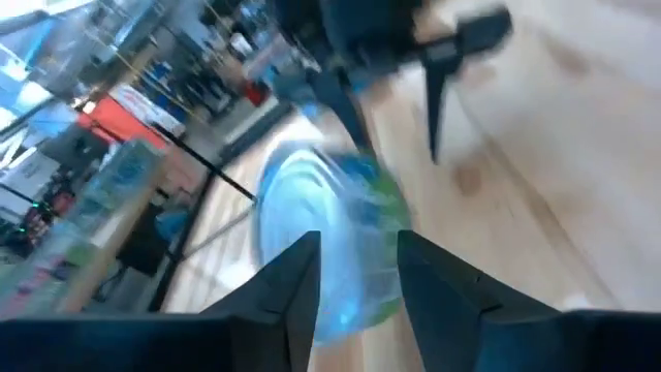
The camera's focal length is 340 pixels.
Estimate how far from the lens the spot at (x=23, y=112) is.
373.8 cm
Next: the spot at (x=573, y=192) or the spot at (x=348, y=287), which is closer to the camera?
the spot at (x=348, y=287)
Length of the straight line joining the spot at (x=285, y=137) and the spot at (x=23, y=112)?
470.2 cm
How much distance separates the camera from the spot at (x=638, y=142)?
18.6 cm
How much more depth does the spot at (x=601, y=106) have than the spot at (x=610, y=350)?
17.8 cm
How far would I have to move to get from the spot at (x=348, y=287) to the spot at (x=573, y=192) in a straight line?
14.8 cm
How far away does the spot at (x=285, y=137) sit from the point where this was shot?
59.6 cm
